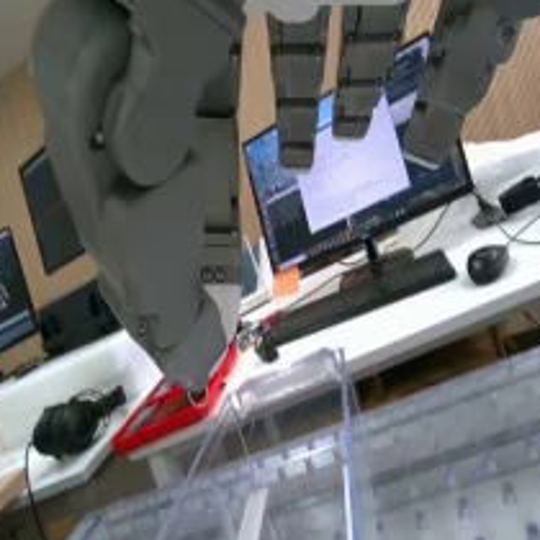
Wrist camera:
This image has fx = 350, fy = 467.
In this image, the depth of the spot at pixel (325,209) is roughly 38 inches.
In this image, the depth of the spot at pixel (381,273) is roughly 34 inches.
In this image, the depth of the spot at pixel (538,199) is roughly 31 inches.
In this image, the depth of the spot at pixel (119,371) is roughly 37 inches.
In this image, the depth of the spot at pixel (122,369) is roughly 37 inches.
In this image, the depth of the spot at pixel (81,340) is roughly 43 inches.
